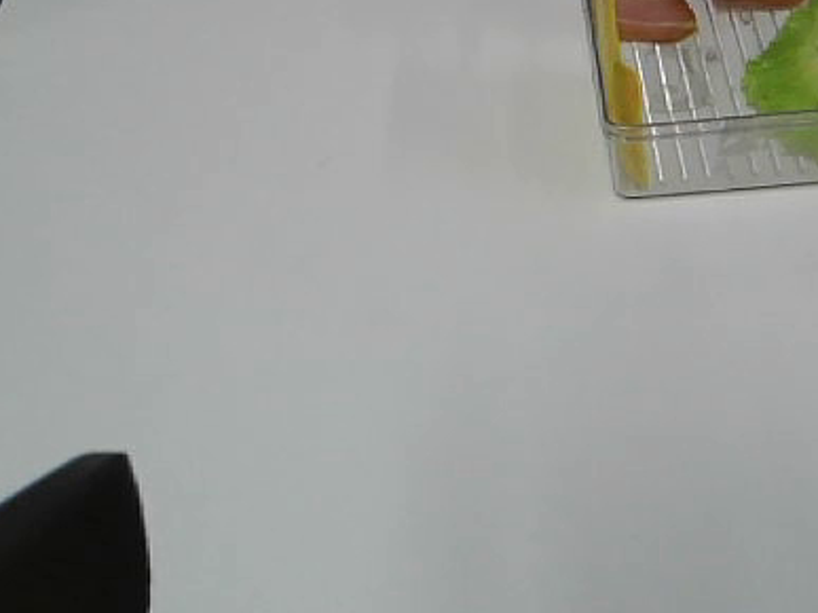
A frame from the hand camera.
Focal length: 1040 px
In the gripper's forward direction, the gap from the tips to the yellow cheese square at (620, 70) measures 0.360 meters.
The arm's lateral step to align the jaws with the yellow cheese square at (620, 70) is 0.035 meters to the right.
